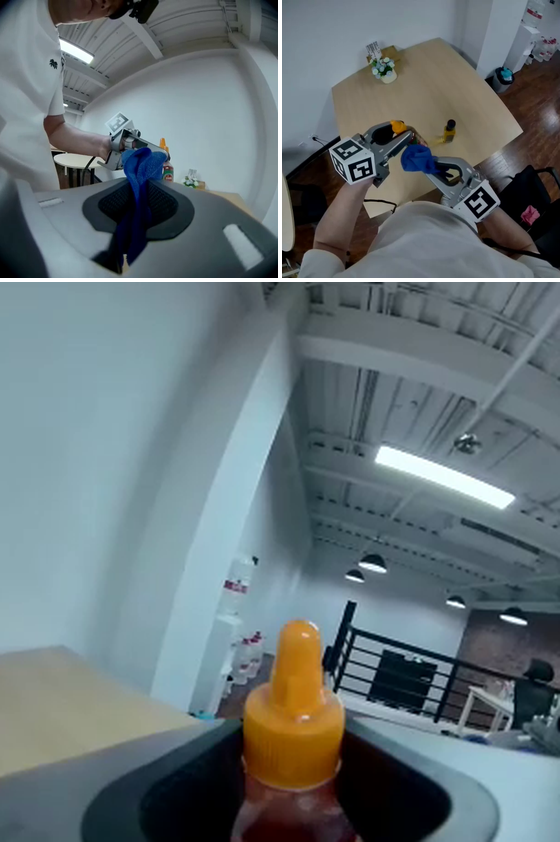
<question>Estimate the distance between the camera and point [103, 725].
(1) 86.3 cm
(2) 145.4 cm
(3) 51.3 cm</question>
<answer>3</answer>
<question>Estimate the distance between the camera and point [277, 495].
(1) 2270.6 cm
(2) 298.2 cm
(3) 1154.1 cm
(4) 586.6 cm</question>
<answer>2</answer>
<question>Estimate the distance between the camera and point [370, 529].
(1) 616.2 cm
(2) 886.4 cm
(3) 428.4 cm
(4) 1275.1 cm</question>
<answer>3</answer>
<question>Estimate the distance between the camera and point [367, 597].
(1) 187.6 cm
(2) 429.5 cm
(3) 124.0 cm
(4) 283.9 cm</question>
<answer>2</answer>
<question>Estimate the distance between the camera and point [171, 607].
(1) 109.0 cm
(2) 214.3 cm
(3) 55.4 cm</question>
<answer>1</answer>
<question>Estimate the distance between the camera and point [79, 385].
(1) 41.8 cm
(2) 62.8 cm</question>
<answer>2</answer>
<question>From this vantage point, how far off is point [165, 677]?
(1) 115.8 cm
(2) 199.9 cm</question>
<answer>1</answer>
<question>How far apart, point to point, are point [367, 597] and point [103, 725]?
(1) 419.5 cm
(2) 147.9 cm
(3) 249.1 cm
(4) 87.8 cm</question>
<answer>1</answer>
